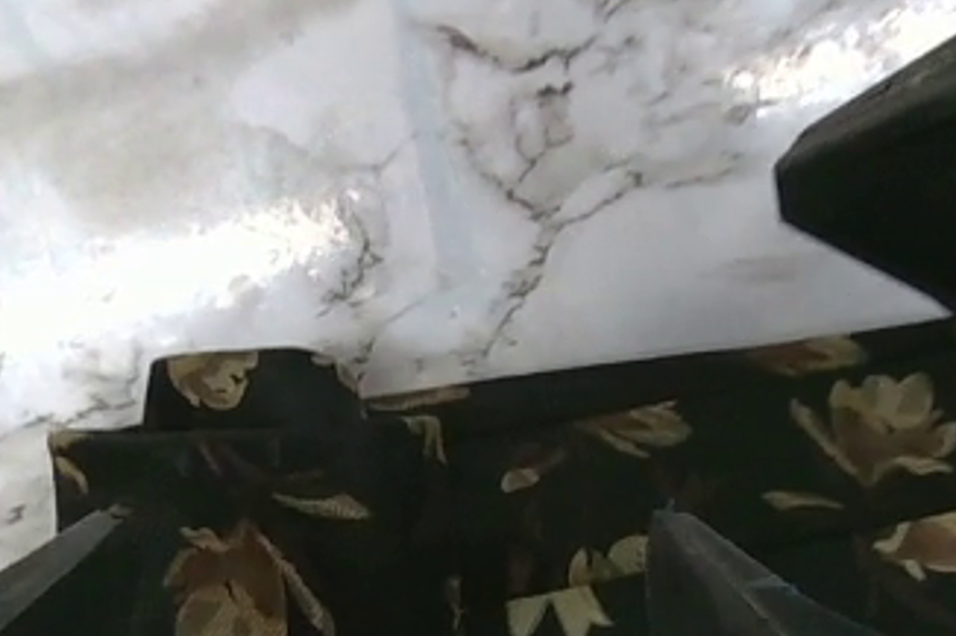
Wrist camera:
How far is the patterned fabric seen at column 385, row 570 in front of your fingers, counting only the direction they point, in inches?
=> 0.4 inches
